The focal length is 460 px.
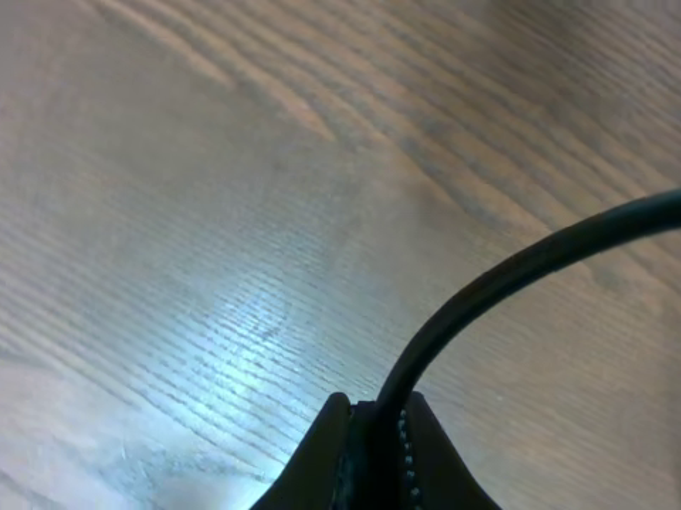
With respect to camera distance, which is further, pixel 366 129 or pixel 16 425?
pixel 16 425

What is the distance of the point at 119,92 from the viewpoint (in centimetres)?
25.1

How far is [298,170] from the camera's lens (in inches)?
9.83

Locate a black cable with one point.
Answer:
[559,248]

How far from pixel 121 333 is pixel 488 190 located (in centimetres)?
21.6

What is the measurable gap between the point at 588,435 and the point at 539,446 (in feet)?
0.10

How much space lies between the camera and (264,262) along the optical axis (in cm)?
25.4

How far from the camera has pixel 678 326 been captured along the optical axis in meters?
0.25

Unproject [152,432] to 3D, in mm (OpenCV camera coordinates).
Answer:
(-104, 100, 265)

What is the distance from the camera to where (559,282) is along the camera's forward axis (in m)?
0.25

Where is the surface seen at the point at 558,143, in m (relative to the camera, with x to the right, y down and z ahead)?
(0.119, -0.061, 0.242)

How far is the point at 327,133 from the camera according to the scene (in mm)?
248

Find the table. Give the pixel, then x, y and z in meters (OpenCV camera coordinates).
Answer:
(132, 213), at (-0.111, -0.022, 0.256)

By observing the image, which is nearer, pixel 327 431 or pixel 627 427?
pixel 327 431

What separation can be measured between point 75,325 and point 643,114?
1.089 ft

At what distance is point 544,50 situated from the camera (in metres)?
0.24

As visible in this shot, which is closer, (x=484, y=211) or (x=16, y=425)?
(x=484, y=211)

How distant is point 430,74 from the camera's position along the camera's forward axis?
24.3cm

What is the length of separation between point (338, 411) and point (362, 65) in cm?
20.7
